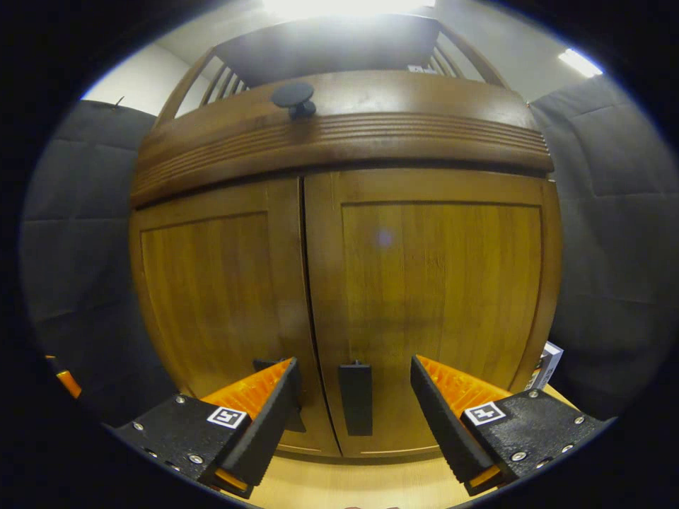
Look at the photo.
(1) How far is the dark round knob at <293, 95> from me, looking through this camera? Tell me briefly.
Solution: 5.9 in.
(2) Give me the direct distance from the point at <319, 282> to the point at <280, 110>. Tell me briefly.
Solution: About 7.9 in apart.
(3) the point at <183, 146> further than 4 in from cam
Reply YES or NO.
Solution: YES.
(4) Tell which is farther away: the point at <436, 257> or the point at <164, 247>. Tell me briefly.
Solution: That would be the point at <164, 247>.
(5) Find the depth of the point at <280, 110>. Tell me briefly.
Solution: I'd estimate 7.2 in.
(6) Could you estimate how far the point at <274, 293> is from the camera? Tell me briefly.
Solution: Approximately 8.0 in.
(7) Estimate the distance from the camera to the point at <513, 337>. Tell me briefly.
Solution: Somewhere near 7.2 in.
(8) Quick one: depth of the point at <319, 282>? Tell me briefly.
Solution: 7.7 in.
